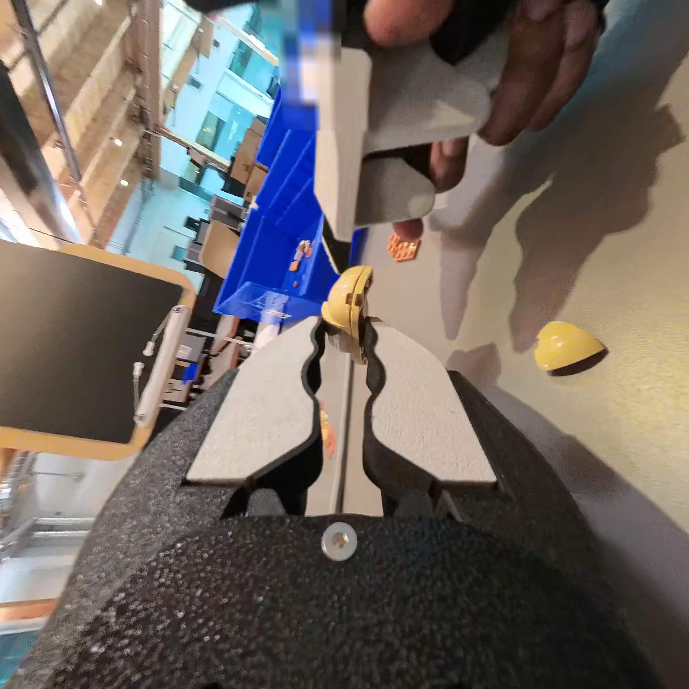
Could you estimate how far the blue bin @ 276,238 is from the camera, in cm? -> 55.7 centimeters.
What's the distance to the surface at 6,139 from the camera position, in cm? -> 226.6 centimeters.
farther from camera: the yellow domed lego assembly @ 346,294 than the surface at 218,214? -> No.
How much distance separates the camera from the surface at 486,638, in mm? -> 40 millimeters.
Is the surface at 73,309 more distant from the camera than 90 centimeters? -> No.
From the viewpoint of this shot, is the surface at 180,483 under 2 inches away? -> No.
